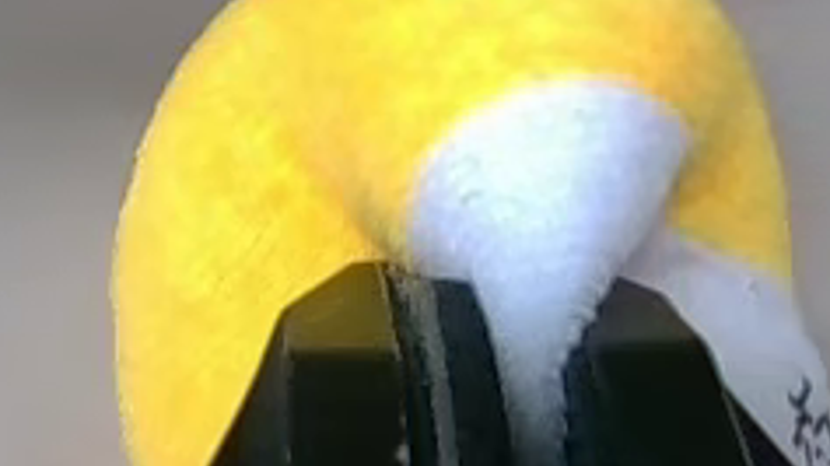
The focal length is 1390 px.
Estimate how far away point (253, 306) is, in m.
0.096
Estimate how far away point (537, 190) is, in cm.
8.3
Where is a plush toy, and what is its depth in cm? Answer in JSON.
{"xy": [478, 85], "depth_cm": 8.9}
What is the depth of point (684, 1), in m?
0.102
